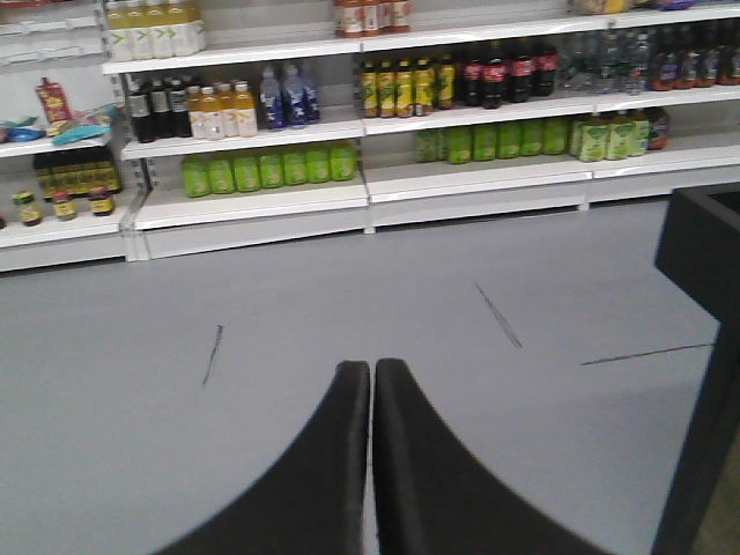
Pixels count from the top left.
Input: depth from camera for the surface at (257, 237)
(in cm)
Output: 228.0cm
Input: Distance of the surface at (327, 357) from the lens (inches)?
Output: 64.5in
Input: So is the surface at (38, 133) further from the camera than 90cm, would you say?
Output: yes
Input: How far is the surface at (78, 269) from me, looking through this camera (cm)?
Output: 222.5cm
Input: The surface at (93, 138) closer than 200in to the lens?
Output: yes
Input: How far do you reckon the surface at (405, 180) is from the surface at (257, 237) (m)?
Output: 0.651m
